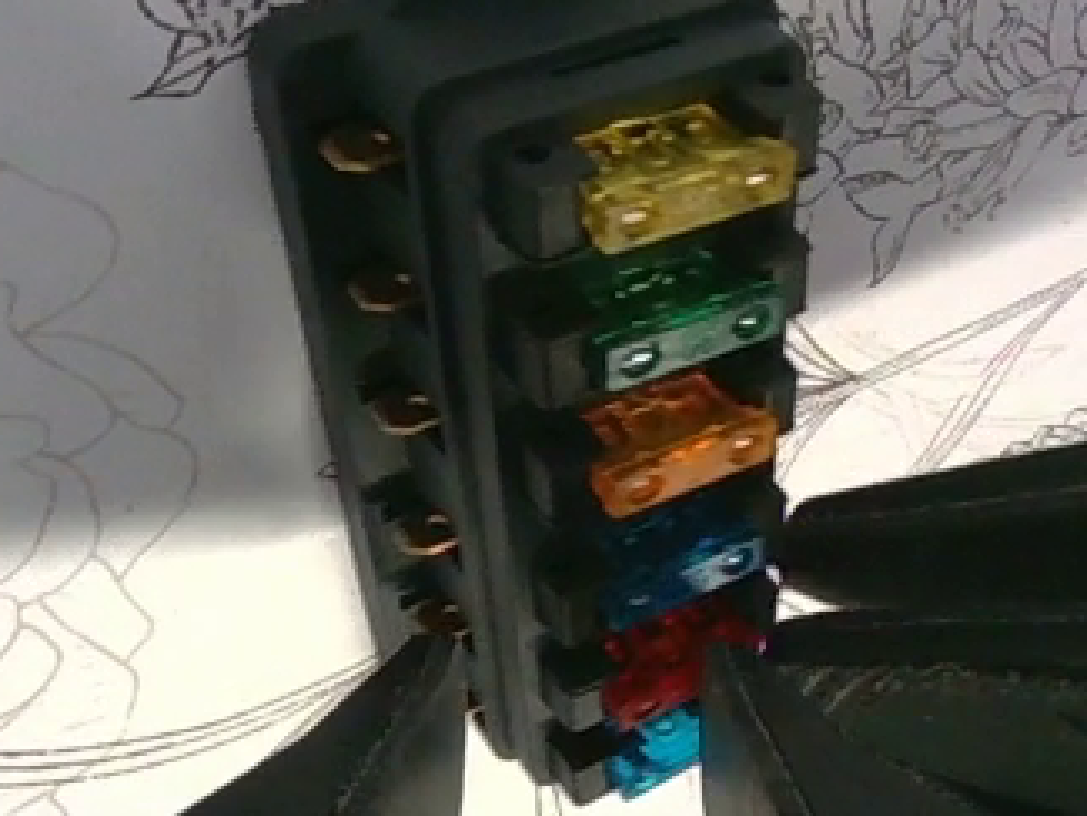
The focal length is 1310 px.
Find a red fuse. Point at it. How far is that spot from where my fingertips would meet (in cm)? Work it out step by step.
Where the fingertips would meet: pixel (538, 664), depth ≈ 15.0 cm
Red fuse: pixel (663, 653), depth ≈ 15.1 cm
Ahead = object depth - fingertip depth = 15.1 - 15.0 = 0.1 cm
Right of the fingertips ≈ 1.4 cm
Down from the fingertips ≈ -0.1 cm
Total distance = √(ahead² + right² + down²) = √(0.1² + 1.4² + (-0.1)²) = 1.4 cm
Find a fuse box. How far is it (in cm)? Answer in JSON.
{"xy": [543, 132], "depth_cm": 10.6}
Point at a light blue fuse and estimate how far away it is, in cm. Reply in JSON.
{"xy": [663, 750], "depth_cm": 16.1}
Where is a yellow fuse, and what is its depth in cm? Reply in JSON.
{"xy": [683, 168], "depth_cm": 10.9}
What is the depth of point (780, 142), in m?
0.112
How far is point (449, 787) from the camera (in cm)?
14.7
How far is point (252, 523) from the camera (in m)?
0.151
